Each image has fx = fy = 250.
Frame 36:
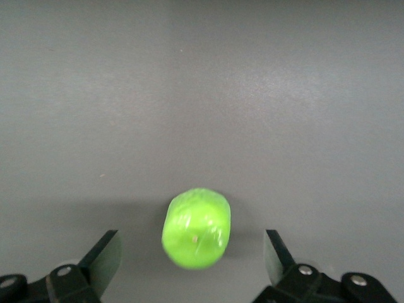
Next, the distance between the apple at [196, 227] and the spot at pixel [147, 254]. Roughly 116 millimetres
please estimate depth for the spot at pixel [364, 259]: Roughly 278 millimetres
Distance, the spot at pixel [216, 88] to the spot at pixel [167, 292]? Roughly 246 millimetres
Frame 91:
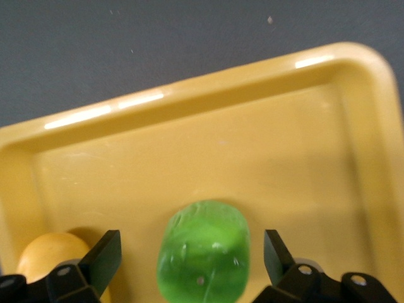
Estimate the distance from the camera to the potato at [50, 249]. Roughly 186 millimetres
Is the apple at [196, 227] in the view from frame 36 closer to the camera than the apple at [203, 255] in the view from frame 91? Nope
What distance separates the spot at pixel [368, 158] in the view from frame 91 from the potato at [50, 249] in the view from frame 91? Roughly 258 millimetres
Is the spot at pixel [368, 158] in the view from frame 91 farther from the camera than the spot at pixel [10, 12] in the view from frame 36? Nope
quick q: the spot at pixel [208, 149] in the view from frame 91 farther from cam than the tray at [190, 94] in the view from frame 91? Yep
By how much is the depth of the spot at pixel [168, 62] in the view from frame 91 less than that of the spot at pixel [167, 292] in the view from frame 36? 65 millimetres
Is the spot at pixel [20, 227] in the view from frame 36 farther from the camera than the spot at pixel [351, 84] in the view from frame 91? Yep
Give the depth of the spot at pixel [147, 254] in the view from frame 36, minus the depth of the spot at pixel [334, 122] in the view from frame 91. 87 millimetres
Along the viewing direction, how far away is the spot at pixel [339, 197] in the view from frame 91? Roughly 201 millimetres
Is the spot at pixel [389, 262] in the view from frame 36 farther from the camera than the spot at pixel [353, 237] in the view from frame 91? Yep
